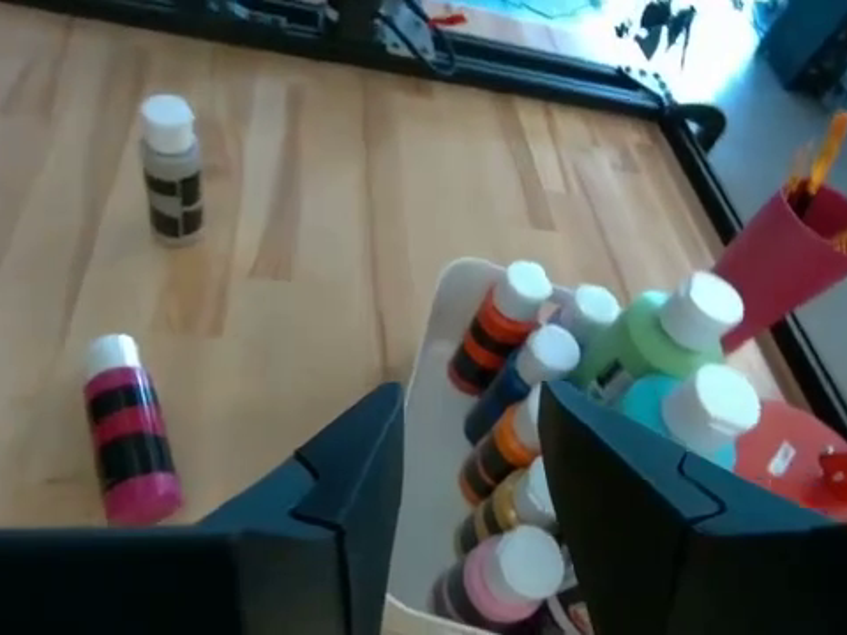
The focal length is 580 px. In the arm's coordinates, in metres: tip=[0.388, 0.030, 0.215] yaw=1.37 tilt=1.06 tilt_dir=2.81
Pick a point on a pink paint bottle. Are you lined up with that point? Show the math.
Pink paint bottle: at (140, 485)
Going straight down, the gripper lands at: (353, 632)
Offset right in the picture ~ -0.107 m
Offset up in the picture ~ 0.051 m
Picture right, in the arm's axes = (cos(yaw), sin(yaw)) = (cos(1.37), sin(1.37)) = (0.199, 0.980)
Picture up, in the arm's axes = (-sin(yaw), cos(yaw)) = (-0.980, 0.199)
Move = offset right * picture right + offset up * picture up = -0.107 * (0.199, 0.980) + 0.051 * (-0.980, 0.199) = (-0.071, -0.095) m
Target = tip + move = (0.388, 0.030) + (-0.071, -0.095) = (0.317, -0.065) m
Length of the move = sqrt((-0.071)**2 + (-0.095)**2) = 0.119 m
Lined up (within 0.02 m)? 0.119 >= 0.02, so no
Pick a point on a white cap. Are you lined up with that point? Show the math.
White cap: at (701, 311)
Going straight down, the gripper lands at: (353, 632)
Offset right in the picture ~ 0.118 m
Offset up in the picture ~ 0.094 m
Picture right, in the arm's axes = (cos(yaw), sin(yaw)) = (cos(1.37), sin(1.37)) = (0.199, 0.980)
Picture up, in the arm's axes = (-sin(yaw), cos(yaw)) = (-0.980, 0.199)
Move = offset right * picture right + offset up * picture up = 0.118 * (0.199, 0.980) + 0.094 * (-0.980, 0.199) = (-0.069, 0.134) m
Target = tip + move = (0.388, 0.030) + (-0.069, 0.134) = (0.319, 0.164) m
Length of the move = sqrt((-0.069)**2 + 0.134**2) = 0.151 m
Lined up (within 0.02 m)? 0.151 >= 0.02, so no
